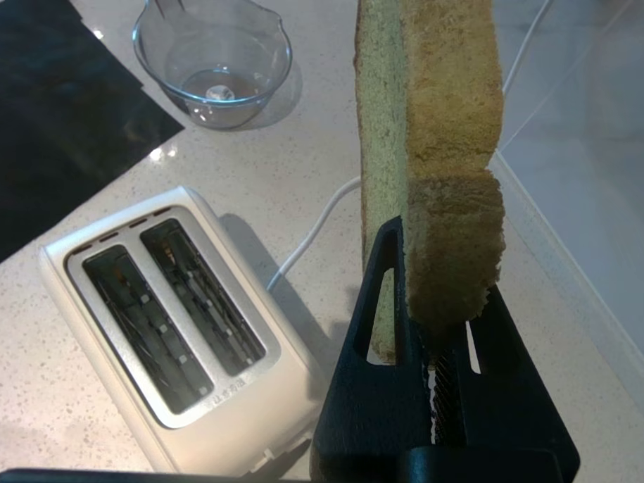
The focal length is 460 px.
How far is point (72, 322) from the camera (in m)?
0.307
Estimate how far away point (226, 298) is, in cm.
34.0
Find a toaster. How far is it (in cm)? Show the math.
Position in the image: (172, 316)
Endpoints: (115, 214), (263, 462)
Apparent size = sqrt((263 - 115)^2 + (462 - 214)^2) = 289 px
Real size: about 21.3 cm
Depth = focal length * real size / apparent size = 460 * 21.3 / 289 = 33.9 cm
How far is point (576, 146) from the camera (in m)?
0.543
